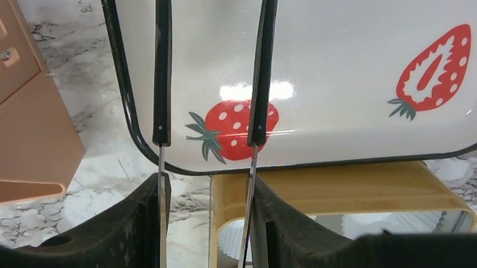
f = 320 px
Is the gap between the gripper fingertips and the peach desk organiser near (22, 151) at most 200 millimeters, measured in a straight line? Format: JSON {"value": true}
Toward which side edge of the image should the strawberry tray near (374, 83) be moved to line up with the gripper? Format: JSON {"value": "left"}
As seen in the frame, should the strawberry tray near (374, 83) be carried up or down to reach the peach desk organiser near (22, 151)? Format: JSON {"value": "down"}
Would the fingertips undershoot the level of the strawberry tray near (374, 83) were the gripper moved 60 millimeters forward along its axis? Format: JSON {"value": true}
